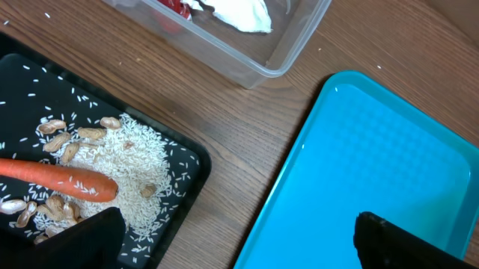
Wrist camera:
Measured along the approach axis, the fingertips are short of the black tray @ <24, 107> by 181mm.
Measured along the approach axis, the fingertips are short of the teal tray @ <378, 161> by 229mm.
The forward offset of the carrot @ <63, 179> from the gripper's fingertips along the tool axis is 134mm.
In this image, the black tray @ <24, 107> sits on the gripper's left.
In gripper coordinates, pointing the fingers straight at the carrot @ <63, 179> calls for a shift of 184mm left and 80mm down.
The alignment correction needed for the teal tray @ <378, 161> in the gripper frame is 200mm right and 116mm down.
